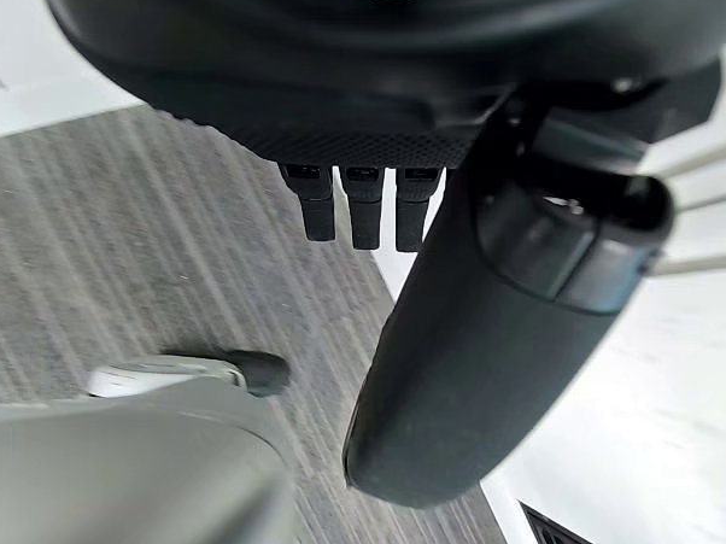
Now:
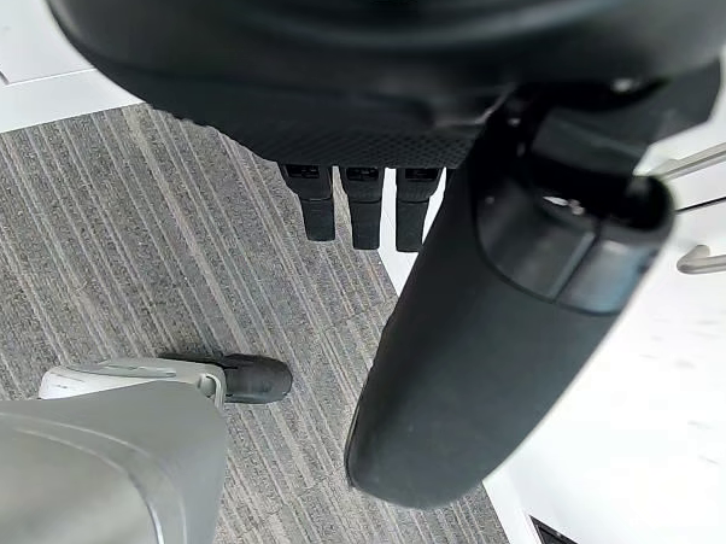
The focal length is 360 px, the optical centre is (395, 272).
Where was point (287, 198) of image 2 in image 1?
[282, 198]
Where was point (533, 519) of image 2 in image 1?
[523, 506]
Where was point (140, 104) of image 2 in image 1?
[136, 106]
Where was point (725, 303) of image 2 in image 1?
[689, 304]
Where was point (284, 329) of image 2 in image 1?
[281, 326]
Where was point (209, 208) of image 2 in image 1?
[205, 208]
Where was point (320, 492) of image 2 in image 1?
[319, 481]
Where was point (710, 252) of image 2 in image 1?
[676, 258]
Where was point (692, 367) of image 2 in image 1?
[661, 362]
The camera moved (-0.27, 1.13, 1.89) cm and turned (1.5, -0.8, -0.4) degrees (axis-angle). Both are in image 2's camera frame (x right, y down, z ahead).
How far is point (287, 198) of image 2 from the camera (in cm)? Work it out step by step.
Same point in image 1: (282, 198)
Lens distortion: small
With the camera's turn undone = (282, 198) rotated by (-1.5, 0.8, 0.4) degrees = (289, 207)
Disparity in y = 207 - 198 = 9 px, too small to triangulate
Depth ≈ 62.1 cm
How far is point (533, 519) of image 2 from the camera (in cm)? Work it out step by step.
Same point in image 1: (523, 506)
Lens distortion: small
With the camera's turn undone = (523, 506) rotated by (-1.5, 0.8, 0.4) degrees = (529, 522)
Disparity in x = 529 - 533 = -4 px, too small to triangulate
Depth ≈ 58.5 cm
